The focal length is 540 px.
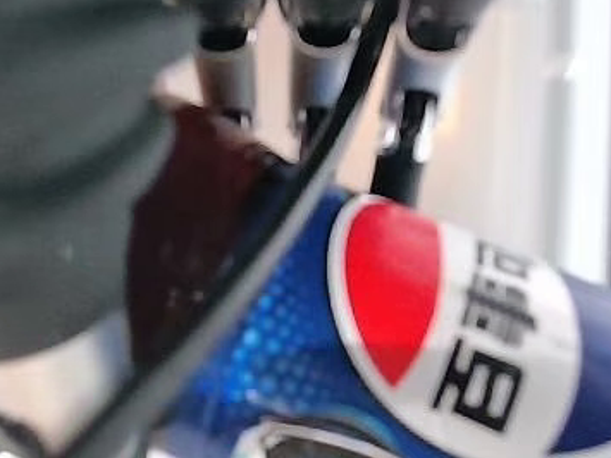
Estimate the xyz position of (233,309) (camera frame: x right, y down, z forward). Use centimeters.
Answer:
(-0.9, 1.0, 6.6)

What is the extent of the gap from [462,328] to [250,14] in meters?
0.070

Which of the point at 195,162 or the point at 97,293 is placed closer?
the point at 97,293

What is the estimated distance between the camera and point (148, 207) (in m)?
0.090

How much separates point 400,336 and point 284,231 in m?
0.025

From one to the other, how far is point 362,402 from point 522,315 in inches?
1.09

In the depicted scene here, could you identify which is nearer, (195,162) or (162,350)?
(162,350)

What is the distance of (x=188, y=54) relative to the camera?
0.062 metres

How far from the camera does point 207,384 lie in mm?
83

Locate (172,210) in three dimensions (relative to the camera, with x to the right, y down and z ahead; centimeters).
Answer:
(-2.2, -0.3, 9.0)

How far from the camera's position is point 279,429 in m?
0.081

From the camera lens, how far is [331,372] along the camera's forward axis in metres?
0.081

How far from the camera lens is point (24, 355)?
0.062 meters

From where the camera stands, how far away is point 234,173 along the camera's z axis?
9.3 centimetres

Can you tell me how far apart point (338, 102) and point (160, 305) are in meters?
0.043

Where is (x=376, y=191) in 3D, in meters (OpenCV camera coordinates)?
(0.016, -0.008, 0.133)

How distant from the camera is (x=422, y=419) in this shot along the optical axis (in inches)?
3.10

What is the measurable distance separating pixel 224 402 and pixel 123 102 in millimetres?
50

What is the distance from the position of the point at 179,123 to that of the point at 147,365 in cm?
5.1

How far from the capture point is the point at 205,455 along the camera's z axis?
0.286 feet
